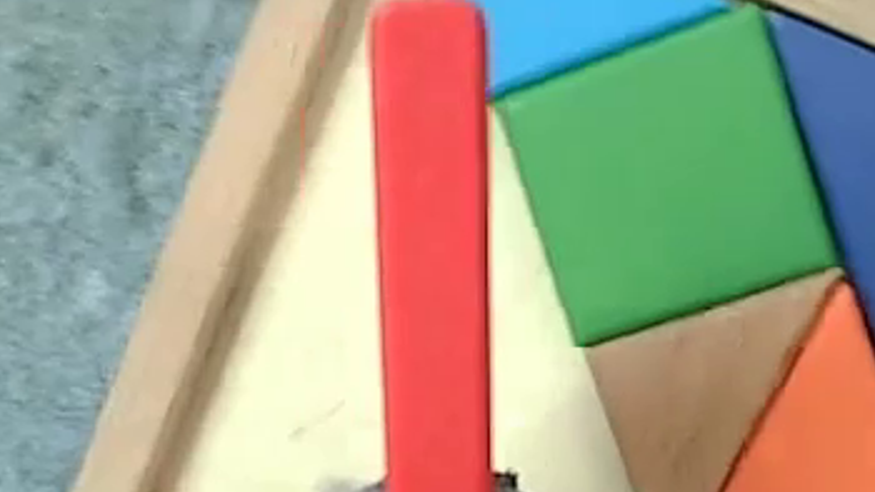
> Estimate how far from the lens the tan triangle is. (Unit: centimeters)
The distance between the lens and the tan triangle is 14.3 centimeters.
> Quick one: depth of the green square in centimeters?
In camera coordinates, the green square has a depth of 13.9 centimeters.
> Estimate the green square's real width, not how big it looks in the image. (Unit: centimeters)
To grasp the green square, the gripper must open about 3.3 centimeters.
